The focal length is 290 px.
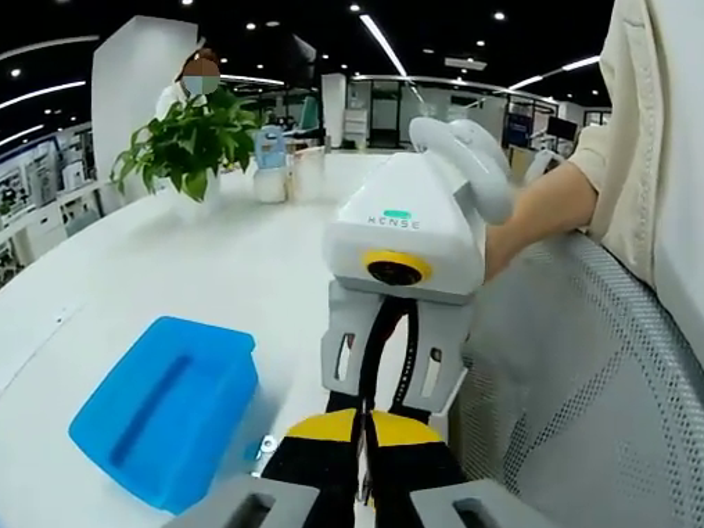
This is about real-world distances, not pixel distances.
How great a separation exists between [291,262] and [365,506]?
368 millimetres

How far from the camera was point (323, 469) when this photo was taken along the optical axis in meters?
0.062

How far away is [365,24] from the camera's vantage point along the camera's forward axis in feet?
9.483

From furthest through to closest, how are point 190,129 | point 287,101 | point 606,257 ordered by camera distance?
point 287,101
point 190,129
point 606,257

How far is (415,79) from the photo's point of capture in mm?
4561

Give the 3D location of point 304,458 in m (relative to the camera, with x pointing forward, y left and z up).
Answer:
(0.067, 0.014, -0.053)

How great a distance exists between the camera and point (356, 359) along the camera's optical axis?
0.151 meters

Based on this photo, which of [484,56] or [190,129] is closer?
[190,129]

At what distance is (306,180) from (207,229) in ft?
0.903

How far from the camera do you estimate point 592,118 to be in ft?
12.189

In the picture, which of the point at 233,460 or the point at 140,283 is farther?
the point at 140,283

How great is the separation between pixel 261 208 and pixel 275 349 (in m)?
0.508

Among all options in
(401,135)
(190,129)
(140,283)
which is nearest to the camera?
(140,283)

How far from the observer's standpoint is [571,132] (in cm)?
254.2

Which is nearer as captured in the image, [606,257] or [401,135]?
[606,257]

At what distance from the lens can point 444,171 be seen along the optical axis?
110 millimetres

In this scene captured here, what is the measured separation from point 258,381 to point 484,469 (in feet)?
0.726

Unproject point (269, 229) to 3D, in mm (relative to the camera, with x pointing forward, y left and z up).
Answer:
(592, 173, 72)

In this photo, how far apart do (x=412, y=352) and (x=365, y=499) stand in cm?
11.8

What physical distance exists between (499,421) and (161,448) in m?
0.300

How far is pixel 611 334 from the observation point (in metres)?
0.138

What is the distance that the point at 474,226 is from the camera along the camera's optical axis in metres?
0.120

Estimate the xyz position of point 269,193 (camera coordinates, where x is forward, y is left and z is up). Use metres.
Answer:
(0.731, 0.217, 0.185)
